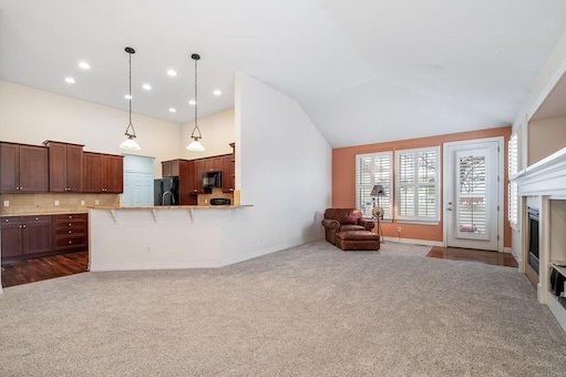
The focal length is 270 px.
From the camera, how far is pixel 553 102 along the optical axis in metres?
3.34

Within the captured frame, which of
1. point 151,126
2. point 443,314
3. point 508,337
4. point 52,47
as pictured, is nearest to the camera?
point 508,337

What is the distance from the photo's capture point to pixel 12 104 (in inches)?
206

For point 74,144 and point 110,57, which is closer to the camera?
point 110,57

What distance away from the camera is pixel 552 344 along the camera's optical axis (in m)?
2.27

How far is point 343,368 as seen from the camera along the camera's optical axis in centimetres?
188

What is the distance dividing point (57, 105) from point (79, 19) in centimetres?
347

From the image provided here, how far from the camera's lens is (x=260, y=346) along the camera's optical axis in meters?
2.15

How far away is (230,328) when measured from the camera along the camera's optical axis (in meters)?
2.42

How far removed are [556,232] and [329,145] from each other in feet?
19.3

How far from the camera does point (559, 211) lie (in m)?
2.92

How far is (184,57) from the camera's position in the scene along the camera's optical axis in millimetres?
4393

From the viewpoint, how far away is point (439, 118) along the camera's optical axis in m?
6.24

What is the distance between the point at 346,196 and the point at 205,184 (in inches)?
163

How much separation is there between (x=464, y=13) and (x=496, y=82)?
174 centimetres

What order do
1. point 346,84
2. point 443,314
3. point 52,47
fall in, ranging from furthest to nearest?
1. point 346,84
2. point 52,47
3. point 443,314

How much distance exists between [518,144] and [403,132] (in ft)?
8.45

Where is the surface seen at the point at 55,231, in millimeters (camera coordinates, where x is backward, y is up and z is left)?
(-5456, -898, 4812)

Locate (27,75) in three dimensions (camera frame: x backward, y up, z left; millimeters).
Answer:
(-4930, 2159, 4922)

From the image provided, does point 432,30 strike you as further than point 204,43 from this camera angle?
No

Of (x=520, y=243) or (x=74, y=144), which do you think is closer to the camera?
(x=520, y=243)

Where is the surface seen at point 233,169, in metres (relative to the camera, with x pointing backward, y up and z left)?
(-6.64, 0.49, 1.27)

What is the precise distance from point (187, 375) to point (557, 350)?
279 centimetres
